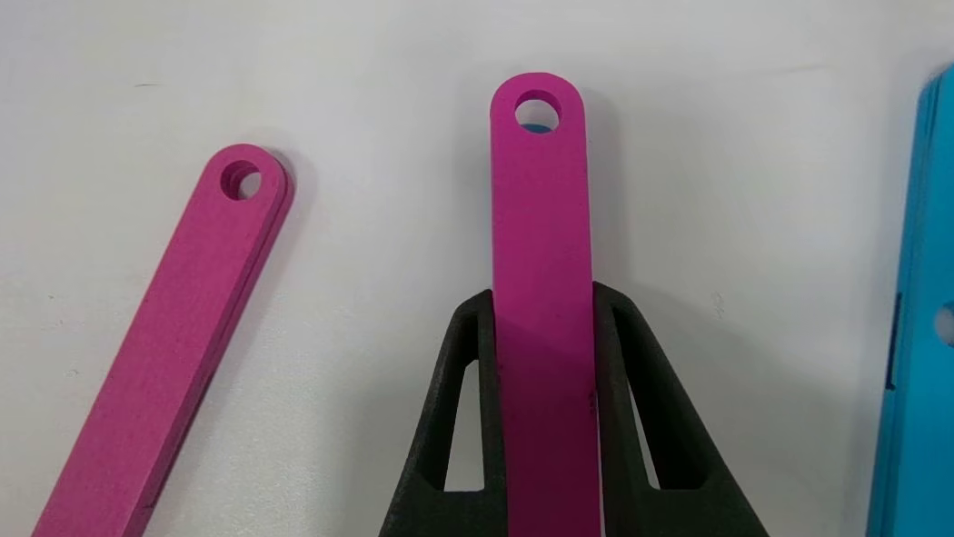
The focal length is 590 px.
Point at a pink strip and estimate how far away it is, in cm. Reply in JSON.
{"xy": [542, 272], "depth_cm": 11.8}
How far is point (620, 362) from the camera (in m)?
0.105
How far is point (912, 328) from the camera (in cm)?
11.8
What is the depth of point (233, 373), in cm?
12.9
